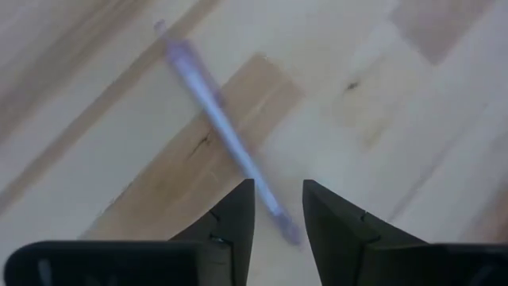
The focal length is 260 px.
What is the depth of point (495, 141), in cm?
17.3
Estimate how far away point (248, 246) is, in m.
0.087
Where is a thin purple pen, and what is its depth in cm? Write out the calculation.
Pixel: (214, 111)
Edges: (159, 22), (300, 242)
Size in pixels = √((300 - 159)² + (242 - 22)²) = 261 px
Actual size ≈ 15.0 cm
Distance from the camera = focal length × actual size / size in pixels = 260 × 15.0 / 261 = 14.9 cm
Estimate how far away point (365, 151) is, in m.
0.159
